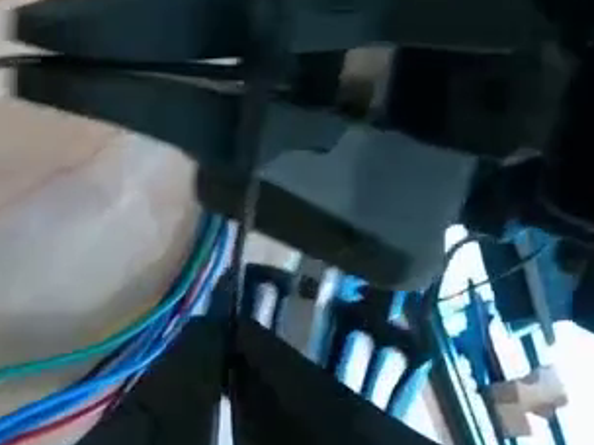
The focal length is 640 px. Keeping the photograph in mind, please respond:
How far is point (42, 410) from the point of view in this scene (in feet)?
0.482

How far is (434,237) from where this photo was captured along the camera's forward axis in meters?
0.127

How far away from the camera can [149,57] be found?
3.25 inches

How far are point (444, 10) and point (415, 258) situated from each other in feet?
0.149

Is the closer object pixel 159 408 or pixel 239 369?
pixel 159 408

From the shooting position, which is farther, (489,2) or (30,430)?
(30,430)

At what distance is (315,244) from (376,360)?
0.048m

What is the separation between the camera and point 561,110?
5.37 inches

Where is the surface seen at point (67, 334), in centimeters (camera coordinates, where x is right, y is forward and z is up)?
(-6.5, 17.1, -3.2)

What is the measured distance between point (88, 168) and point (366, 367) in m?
0.111

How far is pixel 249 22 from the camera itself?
8.9 cm

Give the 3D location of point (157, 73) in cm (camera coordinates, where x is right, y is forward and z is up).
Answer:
(-2.0, 8.7, 2.1)

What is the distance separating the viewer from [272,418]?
7.7cm

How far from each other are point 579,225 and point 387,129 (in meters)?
0.049

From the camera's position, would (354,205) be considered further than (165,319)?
No

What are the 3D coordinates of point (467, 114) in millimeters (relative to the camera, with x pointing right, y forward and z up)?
(29, 121, 19)

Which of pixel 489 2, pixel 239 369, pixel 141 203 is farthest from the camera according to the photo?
pixel 141 203

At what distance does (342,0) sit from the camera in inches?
3.82

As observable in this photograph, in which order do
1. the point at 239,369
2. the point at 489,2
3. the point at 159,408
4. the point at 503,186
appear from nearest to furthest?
the point at 159,408
the point at 239,369
the point at 489,2
the point at 503,186

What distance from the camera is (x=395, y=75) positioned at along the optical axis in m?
0.117

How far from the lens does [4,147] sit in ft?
0.557

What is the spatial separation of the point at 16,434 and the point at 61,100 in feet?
0.307
